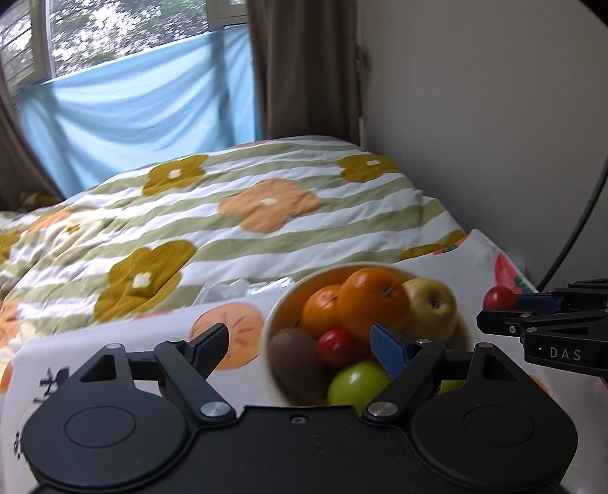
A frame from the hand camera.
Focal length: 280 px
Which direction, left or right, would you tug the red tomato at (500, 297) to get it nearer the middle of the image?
left
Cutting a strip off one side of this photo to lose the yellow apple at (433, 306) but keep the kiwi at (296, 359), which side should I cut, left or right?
right
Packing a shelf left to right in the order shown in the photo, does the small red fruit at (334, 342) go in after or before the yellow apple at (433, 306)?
before
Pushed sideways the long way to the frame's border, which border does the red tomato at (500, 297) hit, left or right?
left
